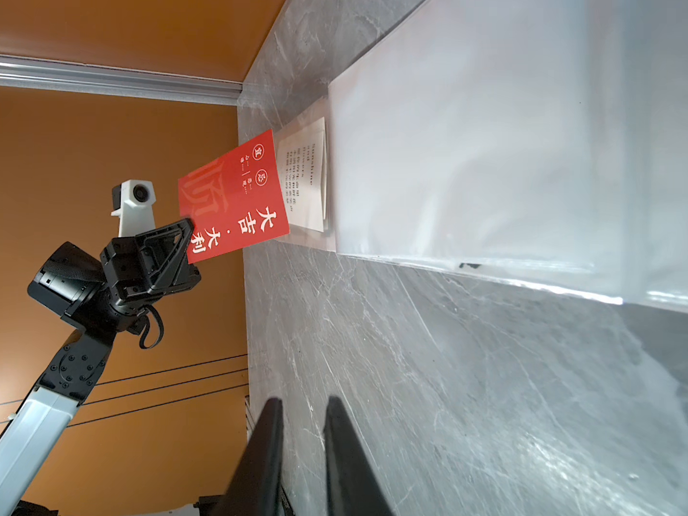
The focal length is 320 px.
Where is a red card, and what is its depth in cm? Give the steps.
Pixel: (232, 204)
Endpoints: (222, 156), (239, 248)
Apparent size = sqrt((239 - 222)^2 + (248 - 156)^2) = 94 px
True size ≈ 9.1 cm
Depth = focal length * true size / apparent size = 320 * 9.1 / 94 = 31.0 cm
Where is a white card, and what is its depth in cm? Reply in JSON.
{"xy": [300, 150], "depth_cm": 37.2}
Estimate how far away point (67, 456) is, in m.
0.702
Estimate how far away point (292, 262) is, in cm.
47.4
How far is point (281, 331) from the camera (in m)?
0.531
